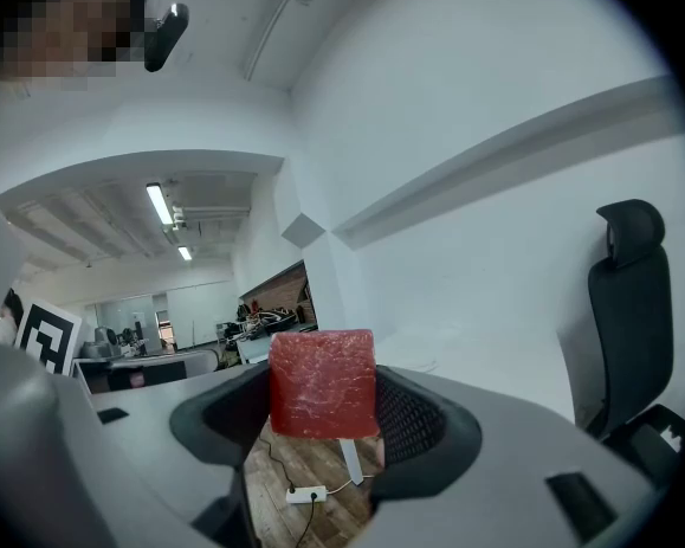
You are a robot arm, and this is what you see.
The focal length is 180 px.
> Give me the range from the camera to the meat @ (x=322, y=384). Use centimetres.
8.1
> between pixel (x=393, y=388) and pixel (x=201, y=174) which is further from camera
pixel (x=201, y=174)
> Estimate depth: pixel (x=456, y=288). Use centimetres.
75.7
